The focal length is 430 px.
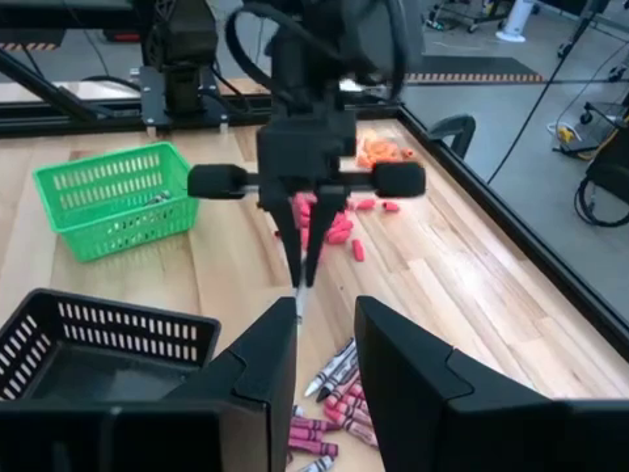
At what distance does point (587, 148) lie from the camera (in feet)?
8.39

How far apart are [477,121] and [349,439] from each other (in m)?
2.71

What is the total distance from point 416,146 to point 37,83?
0.55m

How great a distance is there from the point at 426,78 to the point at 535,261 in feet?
9.52

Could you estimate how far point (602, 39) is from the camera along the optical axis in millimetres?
4110

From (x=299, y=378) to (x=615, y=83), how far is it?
421.8 cm

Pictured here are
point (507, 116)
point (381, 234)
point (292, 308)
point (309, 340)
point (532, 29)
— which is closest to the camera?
point (292, 308)

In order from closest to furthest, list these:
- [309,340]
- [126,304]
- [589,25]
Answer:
[126,304] < [309,340] < [589,25]

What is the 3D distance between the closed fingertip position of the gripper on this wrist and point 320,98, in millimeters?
249

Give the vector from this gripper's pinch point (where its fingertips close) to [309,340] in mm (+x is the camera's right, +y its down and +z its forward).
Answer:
(-9, 76, 280)

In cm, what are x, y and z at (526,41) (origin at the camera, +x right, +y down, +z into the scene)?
(202.9, -187.1, 418.5)

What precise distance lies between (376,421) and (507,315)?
0.41 meters

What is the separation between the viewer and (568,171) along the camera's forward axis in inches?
95.45

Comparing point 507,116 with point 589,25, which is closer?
point 507,116

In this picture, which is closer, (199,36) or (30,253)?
(30,253)

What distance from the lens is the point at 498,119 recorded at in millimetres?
2759

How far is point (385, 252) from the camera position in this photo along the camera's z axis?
1.622 feet

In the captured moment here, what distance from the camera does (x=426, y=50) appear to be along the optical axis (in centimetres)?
359.4

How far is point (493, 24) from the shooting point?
4416mm

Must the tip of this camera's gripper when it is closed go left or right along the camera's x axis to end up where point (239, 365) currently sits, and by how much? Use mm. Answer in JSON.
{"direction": "left", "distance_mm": 17}

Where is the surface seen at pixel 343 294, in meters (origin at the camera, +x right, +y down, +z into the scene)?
(0.029, 0.060, 0.437)

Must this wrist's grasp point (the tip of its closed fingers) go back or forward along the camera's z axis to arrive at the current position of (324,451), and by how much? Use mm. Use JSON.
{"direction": "forward", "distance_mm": 205}

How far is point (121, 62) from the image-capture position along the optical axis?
2629 mm

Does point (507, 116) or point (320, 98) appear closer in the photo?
point (320, 98)

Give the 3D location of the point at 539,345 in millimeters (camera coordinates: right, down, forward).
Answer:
(220, 108, 426)

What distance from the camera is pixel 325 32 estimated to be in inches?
11.23

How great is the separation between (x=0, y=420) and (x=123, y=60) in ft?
10.09
